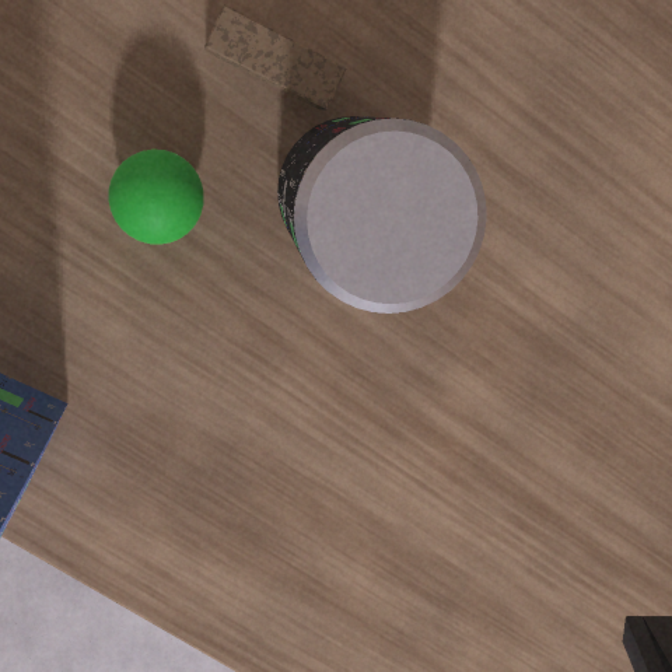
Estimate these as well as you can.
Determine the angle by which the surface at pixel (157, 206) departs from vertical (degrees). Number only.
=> 82
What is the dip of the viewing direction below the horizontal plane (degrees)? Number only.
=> 76
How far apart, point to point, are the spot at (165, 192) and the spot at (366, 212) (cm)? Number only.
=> 11
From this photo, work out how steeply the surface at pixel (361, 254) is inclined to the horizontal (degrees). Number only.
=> 0
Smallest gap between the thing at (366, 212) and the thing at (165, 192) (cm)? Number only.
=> 3
